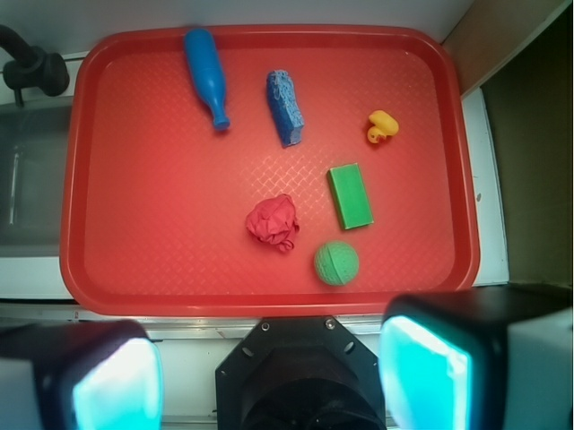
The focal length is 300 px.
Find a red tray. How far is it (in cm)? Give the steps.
Pixel: (170, 261)
Opposite edges: (66, 171), (469, 171)
Apparent span = 469 - 66 = 403 px
True span ≈ 40.9 cm
Distance from the camera = focal length · true span / apparent span = 300 · 40.9 / 403 = 30.4 cm
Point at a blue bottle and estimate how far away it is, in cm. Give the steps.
Pixel: (205, 74)
Opposite edges: (194, 84), (224, 75)
Apparent span = √((224 - 194)² + (84 - 75)²) = 31 px
True span ≈ 3.1 cm
Distance from the camera = focal length · true span / apparent span = 300 · 3.1 / 31 = 30.0 cm
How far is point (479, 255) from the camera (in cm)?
28.7
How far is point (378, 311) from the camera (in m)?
0.277
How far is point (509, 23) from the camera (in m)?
0.227
